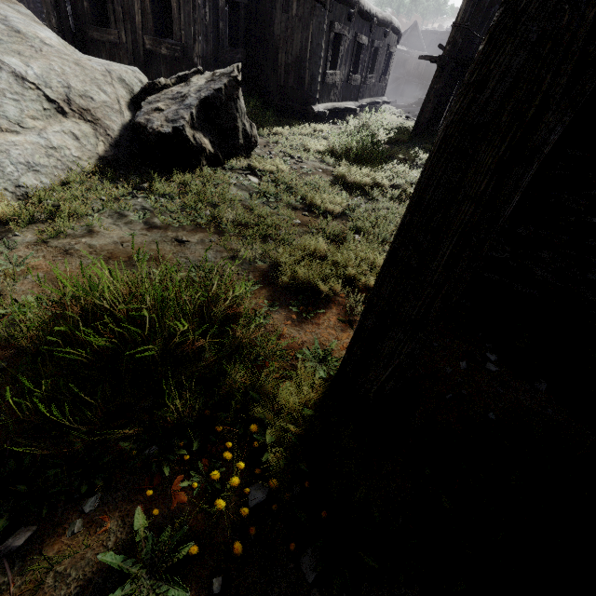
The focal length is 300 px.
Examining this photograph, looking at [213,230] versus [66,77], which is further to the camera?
[66,77]

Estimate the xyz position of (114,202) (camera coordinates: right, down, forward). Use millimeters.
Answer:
(-2346, -1217, 3801)

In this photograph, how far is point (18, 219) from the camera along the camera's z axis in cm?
301

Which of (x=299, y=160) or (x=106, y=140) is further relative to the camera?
(x=299, y=160)

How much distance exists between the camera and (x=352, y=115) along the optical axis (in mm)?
12086

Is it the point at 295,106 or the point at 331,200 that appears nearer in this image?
the point at 331,200

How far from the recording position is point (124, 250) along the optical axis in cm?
306

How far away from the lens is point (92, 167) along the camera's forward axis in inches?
169

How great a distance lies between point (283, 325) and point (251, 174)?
381 centimetres

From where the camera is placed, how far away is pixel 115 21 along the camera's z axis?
27.3ft

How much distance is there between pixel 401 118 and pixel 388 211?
1189cm

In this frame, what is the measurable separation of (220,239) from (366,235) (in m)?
1.90

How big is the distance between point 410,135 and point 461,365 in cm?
1105

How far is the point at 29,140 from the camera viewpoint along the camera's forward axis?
145 inches

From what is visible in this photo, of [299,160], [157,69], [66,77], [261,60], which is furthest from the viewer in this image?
[261,60]

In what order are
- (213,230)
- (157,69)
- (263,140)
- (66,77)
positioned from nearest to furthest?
(213,230) < (66,77) < (263,140) < (157,69)

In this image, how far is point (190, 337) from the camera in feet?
5.93

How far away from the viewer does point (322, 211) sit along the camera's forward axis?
450 cm

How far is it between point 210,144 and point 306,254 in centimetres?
319

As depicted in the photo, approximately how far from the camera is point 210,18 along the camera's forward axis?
7613 mm

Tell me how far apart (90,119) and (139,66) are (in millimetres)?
5986

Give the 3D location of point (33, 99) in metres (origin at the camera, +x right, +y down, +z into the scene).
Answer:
(-3.48, -2.61, 3.91)

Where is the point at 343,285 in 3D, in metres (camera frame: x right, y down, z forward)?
(0.48, -0.13, 3.17)
